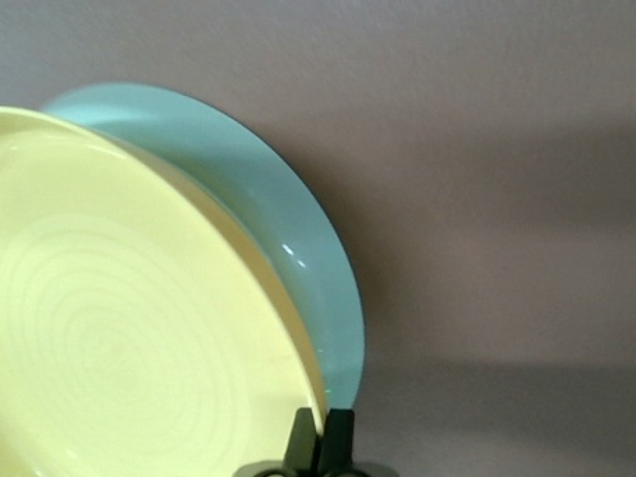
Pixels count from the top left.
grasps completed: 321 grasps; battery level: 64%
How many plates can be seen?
There are two plates.

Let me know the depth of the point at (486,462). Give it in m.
The camera sees the point at (486,462) at a depth of 0.196 m.

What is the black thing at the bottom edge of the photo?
The gripper's fingers

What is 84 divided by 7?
84 divided by 7 is 12.

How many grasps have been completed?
321 grasps have been completed.

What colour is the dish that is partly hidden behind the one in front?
It is light blue.

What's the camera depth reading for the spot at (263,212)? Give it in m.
In this image, the depth of the spot at (263,212) is roughly 0.195 m.

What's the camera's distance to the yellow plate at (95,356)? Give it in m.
In camera coordinates, the yellow plate at (95,356) has a depth of 0.198 m.

